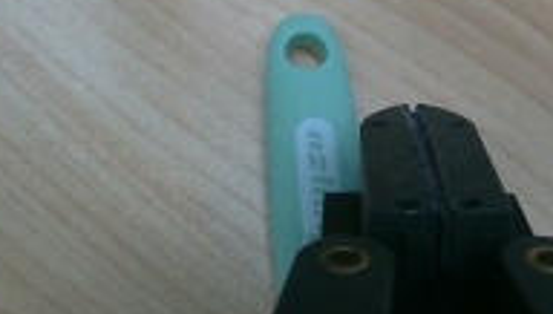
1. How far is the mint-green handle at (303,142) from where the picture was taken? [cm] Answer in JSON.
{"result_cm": 11.4}
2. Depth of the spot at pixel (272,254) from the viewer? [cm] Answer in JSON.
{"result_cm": 11.5}
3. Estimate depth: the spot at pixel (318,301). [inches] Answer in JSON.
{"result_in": 2.5}
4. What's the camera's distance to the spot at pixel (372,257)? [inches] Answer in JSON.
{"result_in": 2.8}
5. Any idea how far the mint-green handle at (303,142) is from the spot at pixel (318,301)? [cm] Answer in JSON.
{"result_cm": 5.3}
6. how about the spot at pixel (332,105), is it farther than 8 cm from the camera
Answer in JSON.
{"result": true}
